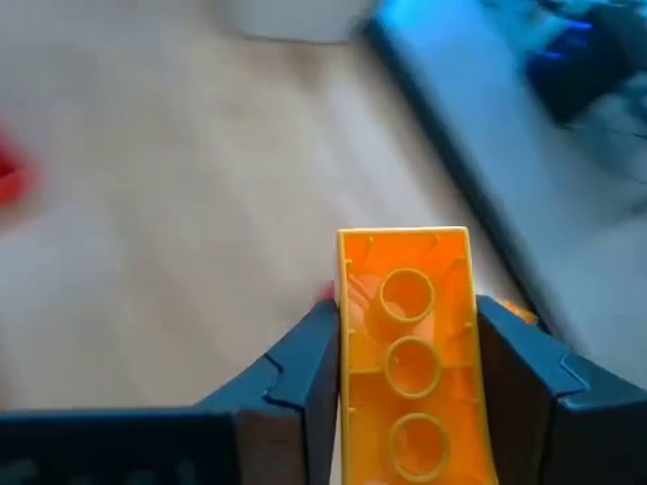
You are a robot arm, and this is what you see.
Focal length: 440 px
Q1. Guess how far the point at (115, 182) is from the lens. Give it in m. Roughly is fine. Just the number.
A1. 0.24

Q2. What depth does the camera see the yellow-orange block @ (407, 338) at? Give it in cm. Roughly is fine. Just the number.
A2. 9

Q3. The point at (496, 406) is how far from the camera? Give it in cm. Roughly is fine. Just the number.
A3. 8

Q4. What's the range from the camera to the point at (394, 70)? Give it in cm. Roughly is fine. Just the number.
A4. 41

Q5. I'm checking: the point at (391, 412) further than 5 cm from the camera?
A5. yep

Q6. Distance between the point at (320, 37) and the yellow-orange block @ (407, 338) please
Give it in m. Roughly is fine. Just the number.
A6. 0.34

